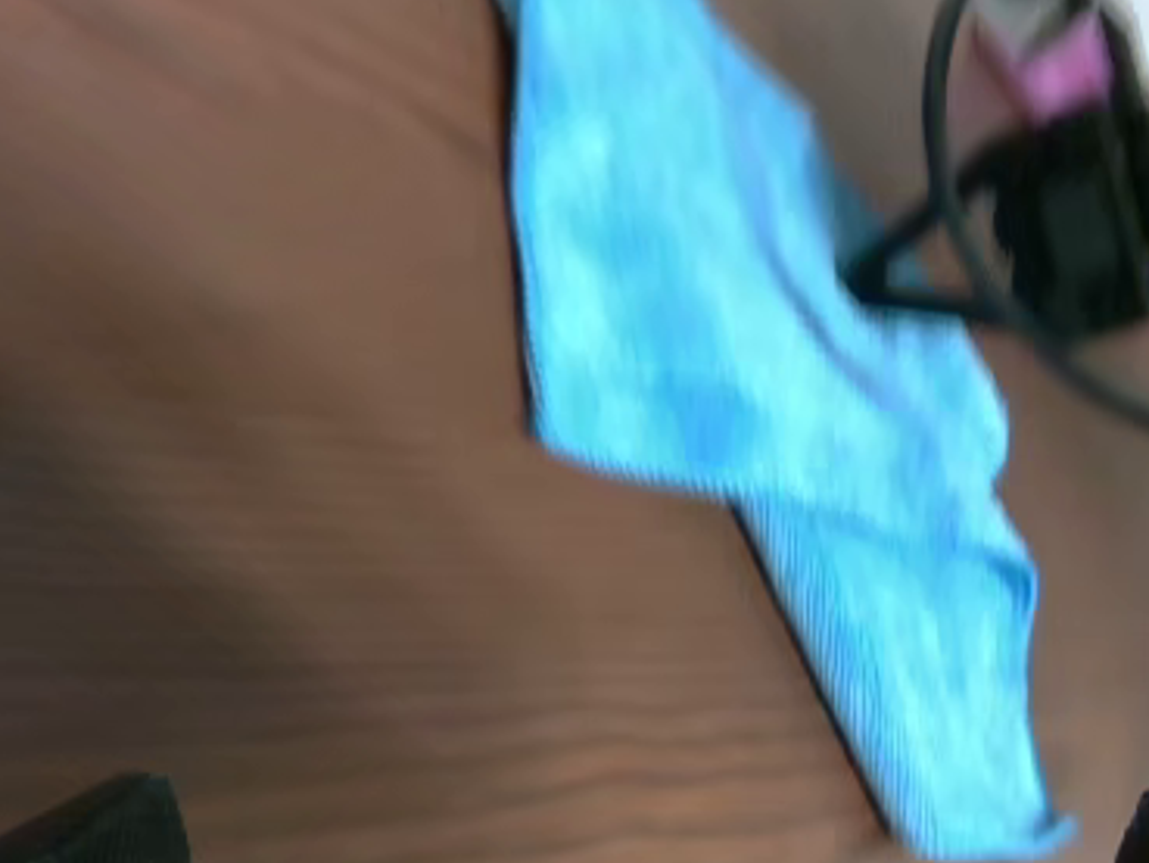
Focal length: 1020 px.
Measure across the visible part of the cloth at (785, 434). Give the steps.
True size ≈ 29.7 cm
Opposite edges: (518, 58), (1067, 830)
Apparent size = √((1067 − 518)² + (830 − 58)²) = 947 px
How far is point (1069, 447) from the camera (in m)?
0.458
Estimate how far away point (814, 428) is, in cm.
30.3
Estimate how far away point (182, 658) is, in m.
0.163
